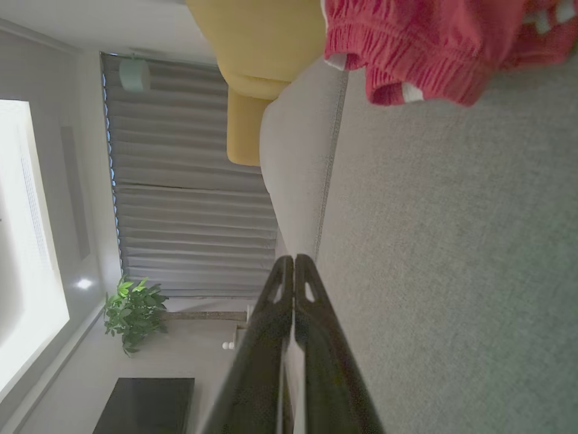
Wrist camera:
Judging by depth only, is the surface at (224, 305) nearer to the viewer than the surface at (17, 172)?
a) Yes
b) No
b
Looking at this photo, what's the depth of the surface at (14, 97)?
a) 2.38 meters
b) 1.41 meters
a
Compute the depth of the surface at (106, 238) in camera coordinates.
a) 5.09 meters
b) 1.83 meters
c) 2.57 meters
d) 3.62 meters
d
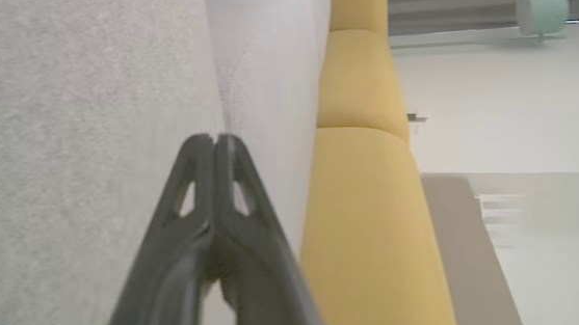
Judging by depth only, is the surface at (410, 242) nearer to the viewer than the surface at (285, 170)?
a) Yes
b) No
b
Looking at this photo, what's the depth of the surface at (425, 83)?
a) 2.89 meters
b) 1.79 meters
a
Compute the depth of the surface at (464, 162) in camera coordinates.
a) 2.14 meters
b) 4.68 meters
a
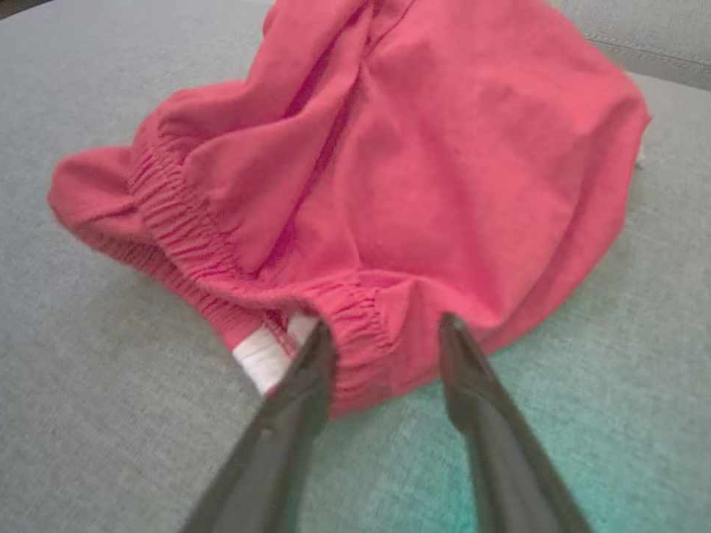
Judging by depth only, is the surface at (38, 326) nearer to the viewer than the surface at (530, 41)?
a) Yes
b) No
b
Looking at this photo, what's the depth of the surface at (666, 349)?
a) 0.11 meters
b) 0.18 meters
a
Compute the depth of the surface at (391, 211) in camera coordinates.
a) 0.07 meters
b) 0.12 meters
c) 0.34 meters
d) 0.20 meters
b
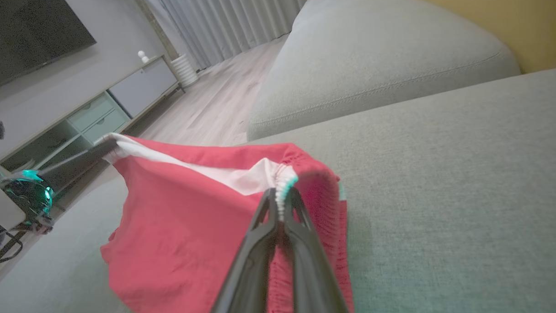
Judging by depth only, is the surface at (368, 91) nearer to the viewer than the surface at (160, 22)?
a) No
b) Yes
b
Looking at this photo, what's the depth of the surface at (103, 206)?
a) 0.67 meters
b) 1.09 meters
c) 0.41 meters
c
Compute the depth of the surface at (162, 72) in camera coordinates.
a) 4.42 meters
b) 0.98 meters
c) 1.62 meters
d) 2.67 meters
d
